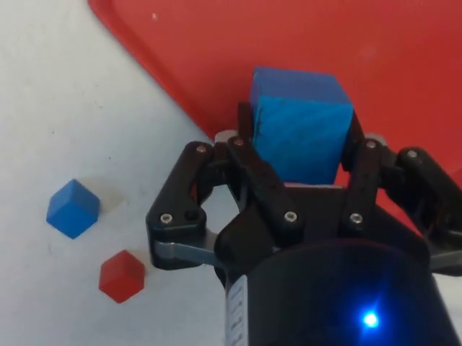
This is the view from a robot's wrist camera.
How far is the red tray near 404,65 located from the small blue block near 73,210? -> about 27 cm
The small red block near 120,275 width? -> about 4 cm
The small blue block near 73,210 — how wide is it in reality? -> about 4 cm
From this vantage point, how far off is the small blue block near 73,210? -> about 33 cm
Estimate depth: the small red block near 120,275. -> about 37 cm
